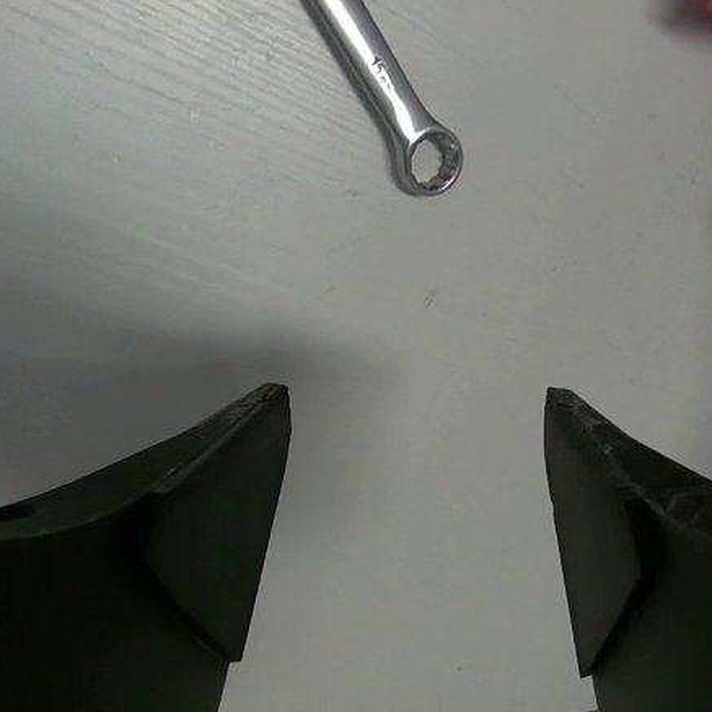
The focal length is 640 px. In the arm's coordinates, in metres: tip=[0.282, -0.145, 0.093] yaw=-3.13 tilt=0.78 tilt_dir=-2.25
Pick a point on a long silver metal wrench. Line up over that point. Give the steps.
Long silver metal wrench: pixel (346, 31)
Going straight down, the gripper lands at: (296, 316)
Offset right in the picture ≈ 0.019 m
Offset up in the picture ≈ 0.087 m
Picture right, in the arm's axes = (cos(yaw), sin(yaw)) = (cos(-3.13), sin(-3.13)) = (-1.000, -0.012)
Picture up, in the arm's axes = (-sin(yaw), cos(yaw)) = (0.012, -1.000)
Move = offset right * picture right + offset up * picture up = 0.019 * (-1.000, -0.012) + 0.087 * (0.012, -1.000) = (-0.018, -0.087) m
Target = tip + move = (0.282, -0.145) + (-0.018, -0.087) = (0.264, -0.232) m
Length of the move = sqrt((-0.018)^2 + (-0.087)^2) = 0.089 m
Lined up already (within 0.02 m)? 0.089 >= 0.02, so no
